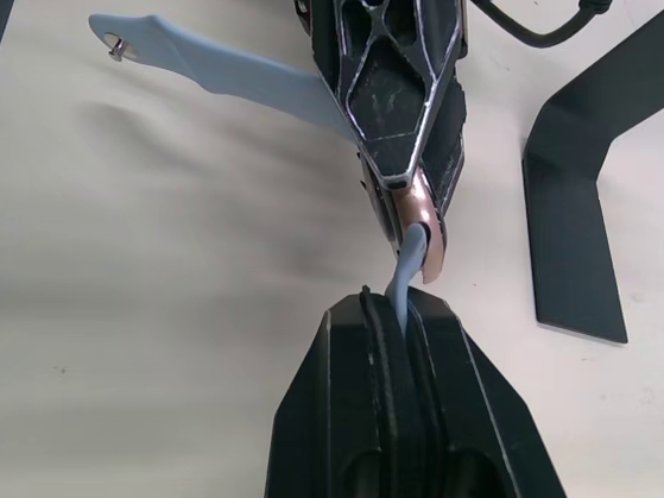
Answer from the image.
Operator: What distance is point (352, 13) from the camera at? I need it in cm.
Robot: 8.3 centimetres
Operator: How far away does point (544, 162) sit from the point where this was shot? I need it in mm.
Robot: 243 millimetres
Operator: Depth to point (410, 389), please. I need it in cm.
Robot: 6.5 centimetres
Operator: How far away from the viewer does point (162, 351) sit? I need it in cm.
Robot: 13.2 centimetres
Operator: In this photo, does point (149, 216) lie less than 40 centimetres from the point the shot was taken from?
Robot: yep
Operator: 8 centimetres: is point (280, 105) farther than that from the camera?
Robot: yep
